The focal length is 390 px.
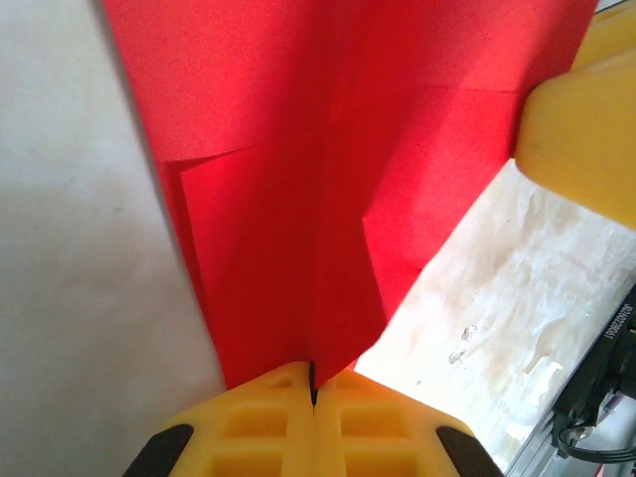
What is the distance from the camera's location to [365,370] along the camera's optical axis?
118 mm

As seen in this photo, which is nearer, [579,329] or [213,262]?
[213,262]

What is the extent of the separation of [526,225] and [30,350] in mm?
170

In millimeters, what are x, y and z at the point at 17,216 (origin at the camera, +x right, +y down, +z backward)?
(-42, -4, -55)

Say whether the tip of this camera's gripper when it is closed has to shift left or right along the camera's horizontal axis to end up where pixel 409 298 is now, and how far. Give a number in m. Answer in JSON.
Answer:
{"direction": "right", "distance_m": 0.030}

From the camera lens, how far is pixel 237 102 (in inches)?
2.67

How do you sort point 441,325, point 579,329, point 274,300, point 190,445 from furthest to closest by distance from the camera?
1. point 579,329
2. point 441,325
3. point 274,300
4. point 190,445

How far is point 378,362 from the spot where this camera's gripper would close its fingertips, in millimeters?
34

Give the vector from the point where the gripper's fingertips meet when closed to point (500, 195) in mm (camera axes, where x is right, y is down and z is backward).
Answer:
(68, -51, -48)

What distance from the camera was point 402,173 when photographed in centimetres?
7.3

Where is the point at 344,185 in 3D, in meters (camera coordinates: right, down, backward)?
(0.007, -0.011, -0.078)

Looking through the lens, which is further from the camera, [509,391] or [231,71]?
[509,391]

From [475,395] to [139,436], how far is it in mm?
153

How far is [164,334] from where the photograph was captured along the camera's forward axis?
74 millimetres

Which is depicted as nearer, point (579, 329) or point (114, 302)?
point (114, 302)

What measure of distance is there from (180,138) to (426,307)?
3.84 inches

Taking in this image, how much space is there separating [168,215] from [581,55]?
0.097 meters

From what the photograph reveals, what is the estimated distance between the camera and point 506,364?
0.629 ft

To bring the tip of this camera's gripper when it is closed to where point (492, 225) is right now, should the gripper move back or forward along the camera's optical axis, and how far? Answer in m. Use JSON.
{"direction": "forward", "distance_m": 0.050}

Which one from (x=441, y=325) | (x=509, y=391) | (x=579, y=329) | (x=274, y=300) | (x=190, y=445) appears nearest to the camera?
(x=190, y=445)

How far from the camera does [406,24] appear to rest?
67mm

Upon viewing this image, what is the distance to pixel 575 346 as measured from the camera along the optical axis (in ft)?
0.878

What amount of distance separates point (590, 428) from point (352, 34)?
0.373 meters

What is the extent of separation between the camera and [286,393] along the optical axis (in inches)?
2.96

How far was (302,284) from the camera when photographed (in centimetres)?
8.6

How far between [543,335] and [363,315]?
0.602 ft

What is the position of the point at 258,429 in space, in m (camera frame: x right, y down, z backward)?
(-0.010, 0.035, -0.073)
